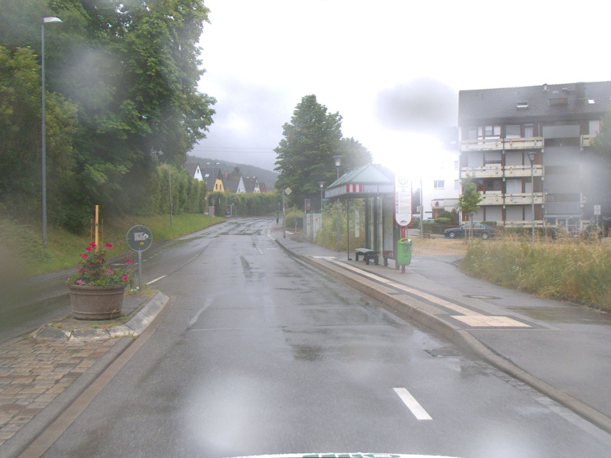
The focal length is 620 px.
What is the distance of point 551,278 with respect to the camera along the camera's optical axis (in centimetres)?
1219

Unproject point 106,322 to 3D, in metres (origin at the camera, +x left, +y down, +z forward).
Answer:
(2.80, 1.25, 8.74)

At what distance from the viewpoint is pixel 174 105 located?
31714mm

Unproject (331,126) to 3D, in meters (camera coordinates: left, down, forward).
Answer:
(-2.91, -10.83, 68.18)

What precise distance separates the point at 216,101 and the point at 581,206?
4185 centimetres

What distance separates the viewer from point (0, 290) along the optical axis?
1510 cm

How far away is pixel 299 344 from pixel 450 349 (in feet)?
6.35

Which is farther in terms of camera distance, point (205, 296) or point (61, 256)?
point (61, 256)

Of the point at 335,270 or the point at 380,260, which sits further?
the point at 380,260

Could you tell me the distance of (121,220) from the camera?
41616 millimetres

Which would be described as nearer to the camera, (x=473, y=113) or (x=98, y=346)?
(x=98, y=346)

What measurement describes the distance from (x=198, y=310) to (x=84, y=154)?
2151cm

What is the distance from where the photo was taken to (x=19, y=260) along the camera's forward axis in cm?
1934

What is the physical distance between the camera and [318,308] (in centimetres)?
1124

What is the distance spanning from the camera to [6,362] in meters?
6.74

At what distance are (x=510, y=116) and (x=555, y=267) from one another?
2147 inches

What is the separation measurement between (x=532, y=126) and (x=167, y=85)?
145ft

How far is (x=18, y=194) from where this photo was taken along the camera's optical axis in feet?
72.6

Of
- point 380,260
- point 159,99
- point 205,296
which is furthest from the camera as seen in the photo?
point 159,99

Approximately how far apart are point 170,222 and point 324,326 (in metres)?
49.5

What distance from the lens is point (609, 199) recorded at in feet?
178

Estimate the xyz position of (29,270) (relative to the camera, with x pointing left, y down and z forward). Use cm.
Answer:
(811, 117, 1837)

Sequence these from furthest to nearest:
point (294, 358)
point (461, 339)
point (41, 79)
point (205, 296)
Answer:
point (41, 79) > point (205, 296) > point (461, 339) > point (294, 358)
